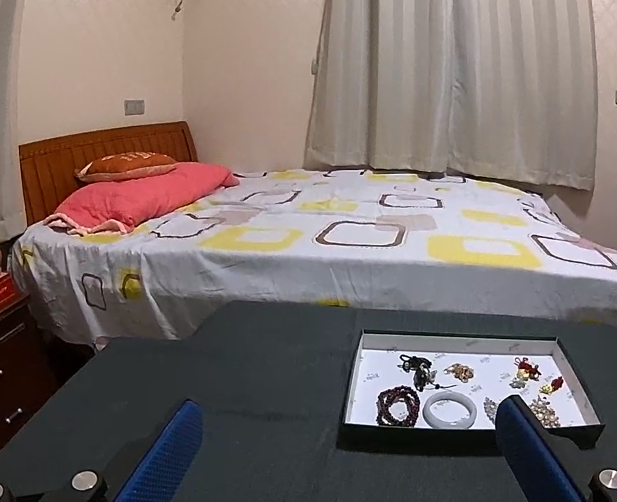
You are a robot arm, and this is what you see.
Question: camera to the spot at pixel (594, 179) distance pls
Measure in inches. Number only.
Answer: 68.0

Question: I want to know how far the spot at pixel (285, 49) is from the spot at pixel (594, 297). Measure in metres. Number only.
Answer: 2.084

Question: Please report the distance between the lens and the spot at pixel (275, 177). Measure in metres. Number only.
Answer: 2.058

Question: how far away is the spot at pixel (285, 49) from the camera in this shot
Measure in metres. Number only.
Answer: 2.054

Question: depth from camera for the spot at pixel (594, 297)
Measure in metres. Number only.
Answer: 0.625

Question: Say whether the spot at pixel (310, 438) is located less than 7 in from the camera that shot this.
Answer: No.

